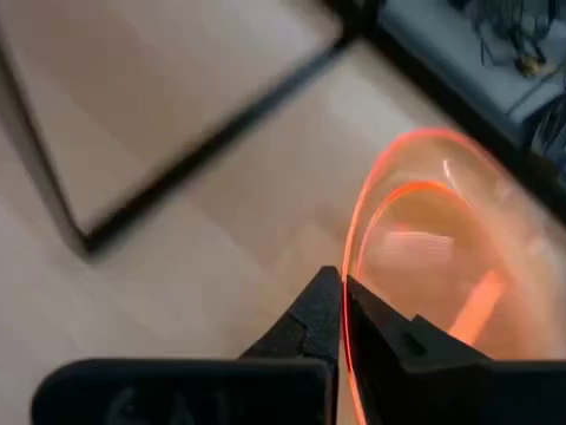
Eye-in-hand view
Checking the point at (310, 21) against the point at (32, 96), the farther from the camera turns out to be the point at (310, 21).
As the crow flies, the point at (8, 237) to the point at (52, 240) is 1.3 centimeters.
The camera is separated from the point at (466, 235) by 17.2 centimeters.
